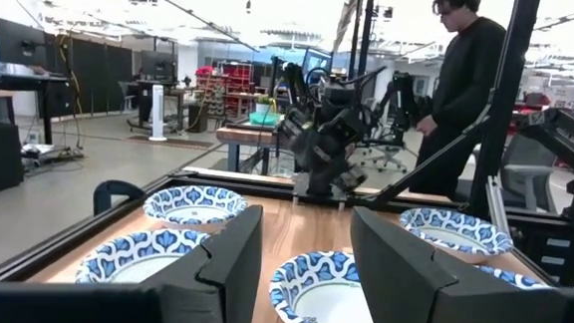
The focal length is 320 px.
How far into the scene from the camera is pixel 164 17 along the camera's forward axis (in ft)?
15.90

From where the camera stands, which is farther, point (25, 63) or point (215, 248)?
point (25, 63)

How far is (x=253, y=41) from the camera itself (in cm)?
498.5

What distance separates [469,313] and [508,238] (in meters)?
0.62

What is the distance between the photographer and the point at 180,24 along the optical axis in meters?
4.89

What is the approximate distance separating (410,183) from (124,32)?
17.651 feet

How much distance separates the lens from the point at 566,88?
4310mm

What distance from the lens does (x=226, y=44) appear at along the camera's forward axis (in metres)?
5.04

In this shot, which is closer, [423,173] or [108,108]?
[423,173]

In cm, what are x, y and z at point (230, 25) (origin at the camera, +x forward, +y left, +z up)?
(490.8, 85.6, 206.3)

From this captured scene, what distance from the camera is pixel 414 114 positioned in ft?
5.20

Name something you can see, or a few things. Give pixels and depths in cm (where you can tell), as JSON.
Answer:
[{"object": "bowl", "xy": [321, 298], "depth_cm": 41.5}, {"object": "person", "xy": [470, 74]}]

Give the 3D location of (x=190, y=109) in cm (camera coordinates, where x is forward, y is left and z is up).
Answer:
(537.6, 160.5, 87.0)

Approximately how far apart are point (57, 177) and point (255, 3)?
3489 mm

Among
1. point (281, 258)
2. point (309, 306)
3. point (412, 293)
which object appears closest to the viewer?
point (412, 293)

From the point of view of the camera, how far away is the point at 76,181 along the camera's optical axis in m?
3.15

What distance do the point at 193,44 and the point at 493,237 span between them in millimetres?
5201

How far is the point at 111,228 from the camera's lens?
546 mm
